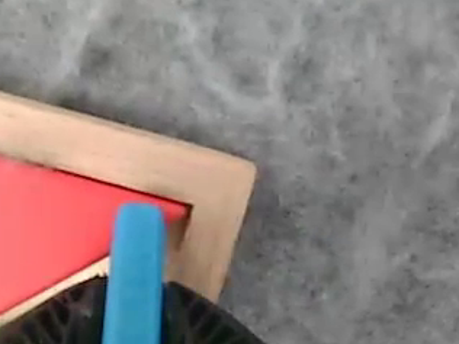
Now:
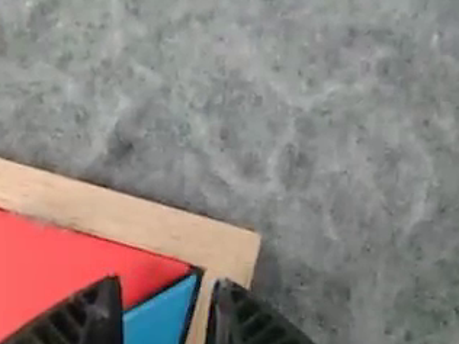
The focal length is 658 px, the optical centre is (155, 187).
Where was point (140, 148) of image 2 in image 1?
[119, 57]
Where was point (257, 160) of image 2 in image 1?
[256, 67]
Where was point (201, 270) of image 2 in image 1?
[189, 206]
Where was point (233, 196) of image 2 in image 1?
[227, 111]
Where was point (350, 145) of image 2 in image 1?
[368, 45]
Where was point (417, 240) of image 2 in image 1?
[435, 157]
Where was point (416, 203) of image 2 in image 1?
[437, 117]
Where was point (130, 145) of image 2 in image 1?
[107, 54]
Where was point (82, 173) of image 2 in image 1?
[53, 91]
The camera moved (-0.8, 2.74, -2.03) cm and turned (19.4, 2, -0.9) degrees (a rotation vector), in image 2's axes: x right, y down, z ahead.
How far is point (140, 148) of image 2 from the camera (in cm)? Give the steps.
Match in image 1: (119, 57)
Lens distortion: small
Corrected for the turn = (119, 57) rotated by (-19.4, -2, 0.9) degrees = (96, 281)
Parallax in y = 281 − 148 = 133 px
Pixels from centre = 281 − 187 = 94 px
Depth = (focal length × move down − pixels from centre × move ahead) / parallax = (658 × 2.74 − 94 × (-2.03)) / 133 = (1802.92 − (-190.82)) / 133 = 1993.74 / 133 = 15.0 cm
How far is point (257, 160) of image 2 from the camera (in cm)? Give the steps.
Match in image 1: (256, 67)
Lens distortion: small
Corrected for the turn = (256, 67) rotated by (-19.4, -2, 0.9) degrees = (232, 293)
Parallax in y = 293 − 160 = 133 px
Pixels from centre = 293 − 187 = 106 px
Depth = (focal length × move down − pixels from centre × move ahead) / parallax = (658 × 2.74 − 106 × (-2.03)) / 133 = (1802.92 − (-215.18)) / 133 = 2018.1 / 133 = 15.2 cm
